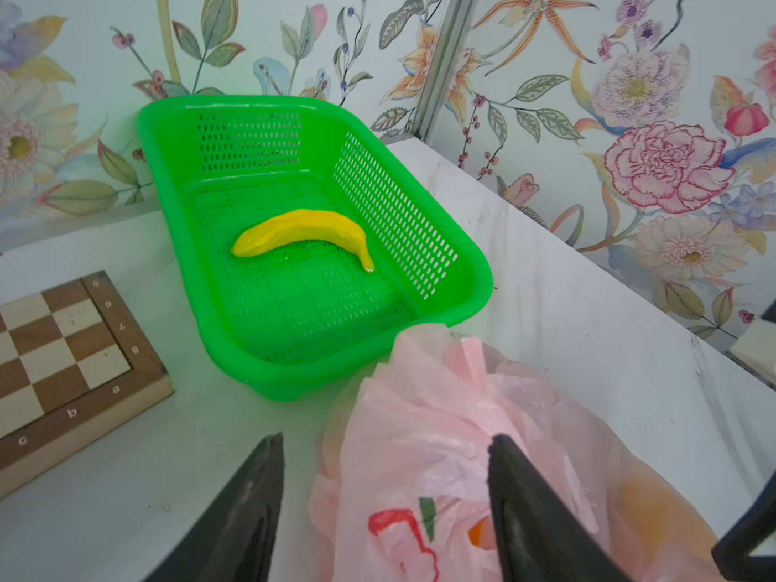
### Is the banana close enough for the gripper's fingertips, given they can travel 80 cm at most?
A: No
B: Yes
B

### Does the green perforated basket at <298, 317> appear to the left of the jaws?
A: Yes
B: No
A

### Considering only the vertical axis of the image, is the green perforated basket at <298, 317> down or up from the banana?
A: up
B: down
B

